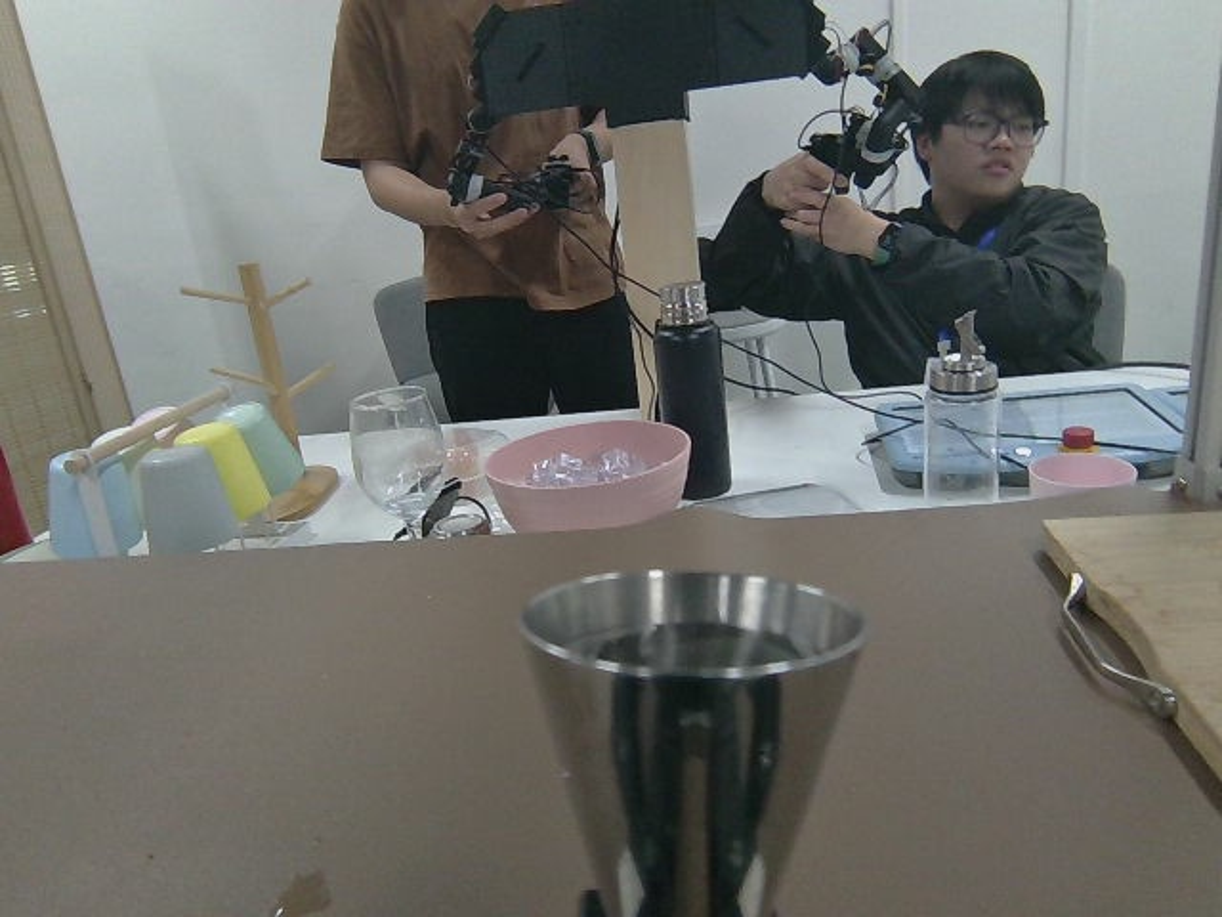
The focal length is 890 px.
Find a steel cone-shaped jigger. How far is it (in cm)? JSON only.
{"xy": [694, 688], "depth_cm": 15.1}
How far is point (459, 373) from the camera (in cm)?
166.3
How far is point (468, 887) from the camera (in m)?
0.333
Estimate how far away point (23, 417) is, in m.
1.749
